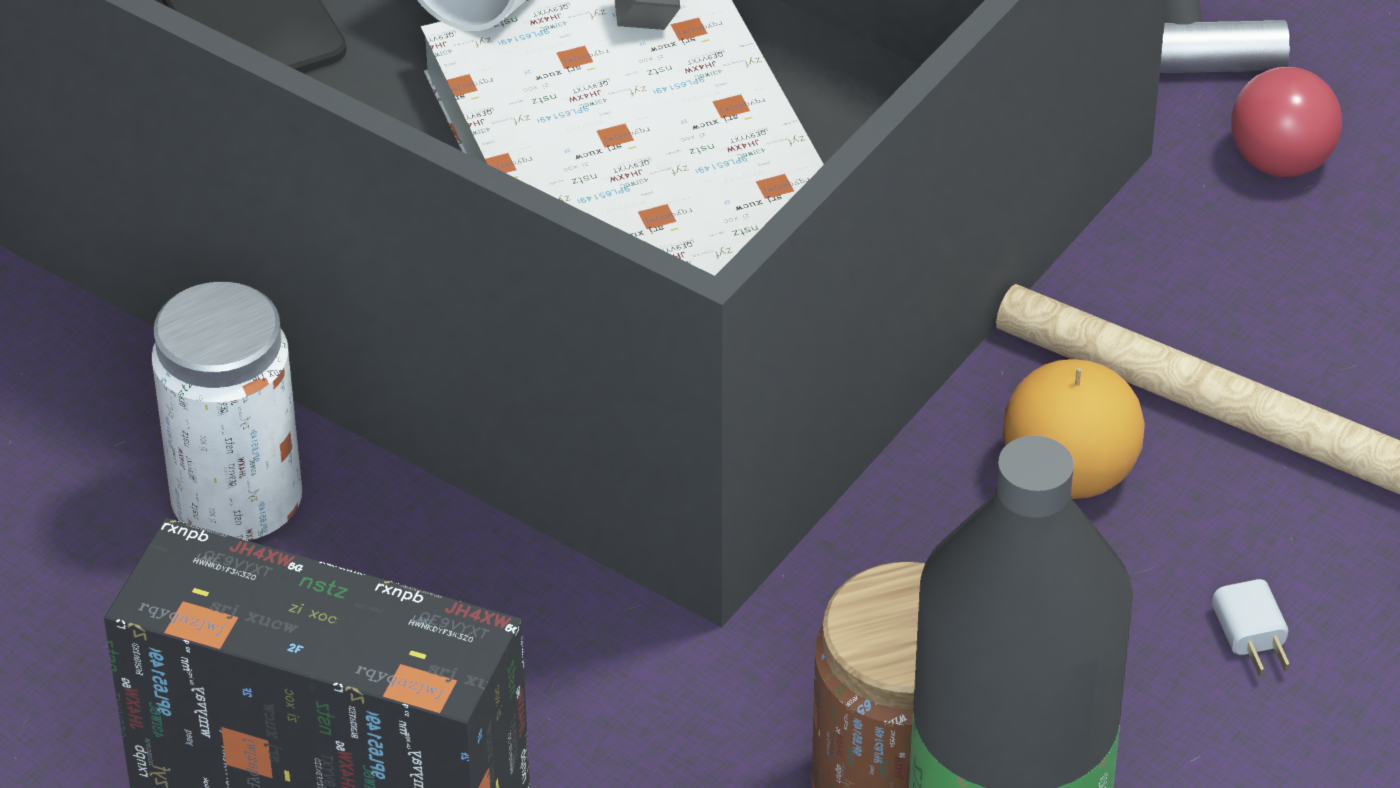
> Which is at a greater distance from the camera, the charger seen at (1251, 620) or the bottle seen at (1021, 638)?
the charger
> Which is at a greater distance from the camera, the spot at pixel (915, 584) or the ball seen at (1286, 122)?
the ball seen at (1286, 122)
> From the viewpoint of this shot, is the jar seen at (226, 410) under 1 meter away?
no
